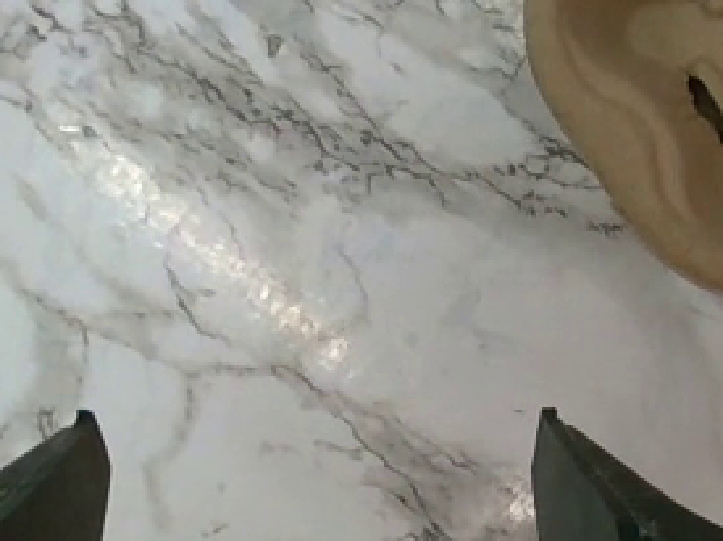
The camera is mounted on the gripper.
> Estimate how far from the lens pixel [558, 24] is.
22.1cm
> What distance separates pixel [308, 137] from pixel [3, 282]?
12.2cm
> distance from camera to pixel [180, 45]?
33.0cm
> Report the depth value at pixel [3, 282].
35.6cm
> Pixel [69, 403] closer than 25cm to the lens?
No
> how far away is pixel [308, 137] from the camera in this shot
32.0cm
